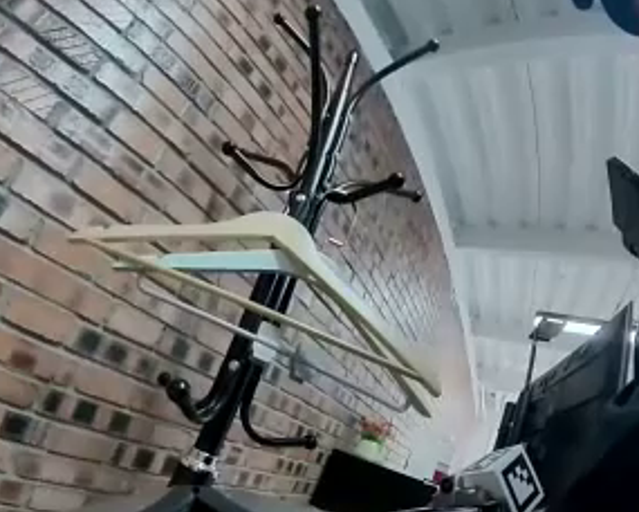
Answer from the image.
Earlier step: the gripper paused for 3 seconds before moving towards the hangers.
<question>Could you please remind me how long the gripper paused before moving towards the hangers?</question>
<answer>3 seconds</answer>
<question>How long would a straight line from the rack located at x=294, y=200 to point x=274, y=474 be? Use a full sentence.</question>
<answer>A string stretched from the rack located at x=294, y=200 to point x=274, y=474 would measure 33.8 inches.</answer>
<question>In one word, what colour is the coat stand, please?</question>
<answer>Black</answer>
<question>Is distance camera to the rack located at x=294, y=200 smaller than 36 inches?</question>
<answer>Yes.</answer>
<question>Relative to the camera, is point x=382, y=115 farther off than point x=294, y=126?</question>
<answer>Yes.</answer>
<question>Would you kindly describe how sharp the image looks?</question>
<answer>Slightly blurry</answer>
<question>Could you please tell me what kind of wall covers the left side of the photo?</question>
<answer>A brick wall</answer>
